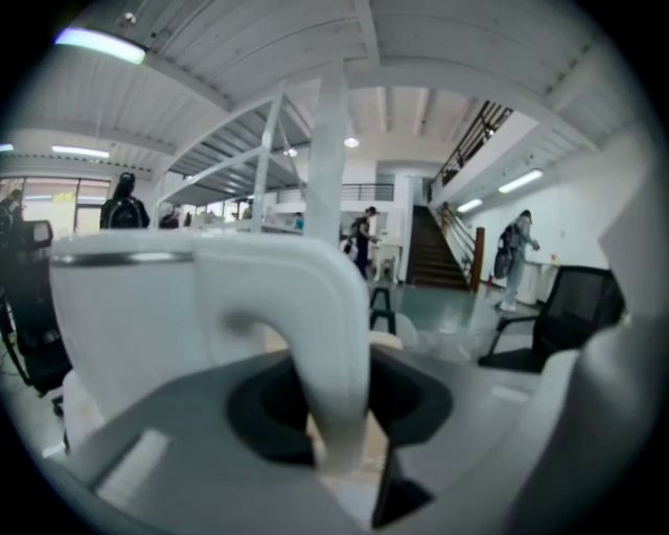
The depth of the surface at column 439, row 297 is 209 centimeters.
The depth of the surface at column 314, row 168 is 106 centimeters.
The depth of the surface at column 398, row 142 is 509 centimeters.
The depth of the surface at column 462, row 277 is 270 centimeters.
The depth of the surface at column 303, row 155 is 559 centimeters.
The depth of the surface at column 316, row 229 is 112 centimeters.
